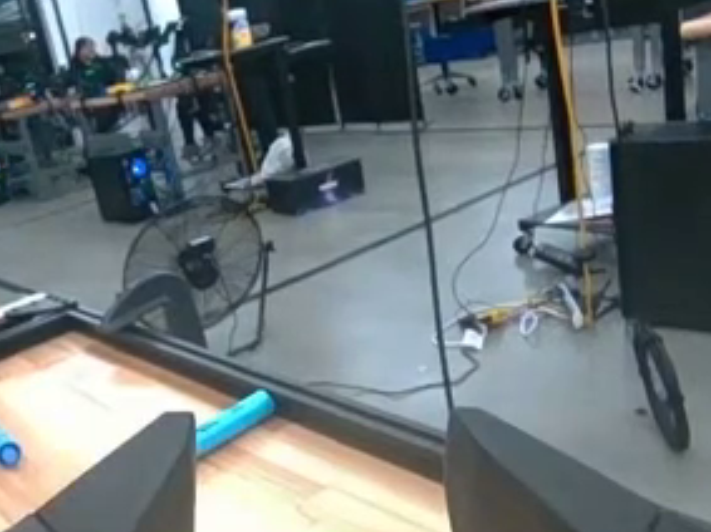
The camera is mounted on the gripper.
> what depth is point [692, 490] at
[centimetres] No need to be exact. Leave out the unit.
178
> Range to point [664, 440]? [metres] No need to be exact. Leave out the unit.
1.96
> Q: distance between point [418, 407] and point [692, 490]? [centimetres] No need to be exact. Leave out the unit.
76
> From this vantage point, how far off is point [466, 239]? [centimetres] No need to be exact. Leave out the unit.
372
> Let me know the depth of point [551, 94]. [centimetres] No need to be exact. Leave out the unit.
333
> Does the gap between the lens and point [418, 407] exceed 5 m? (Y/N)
N.
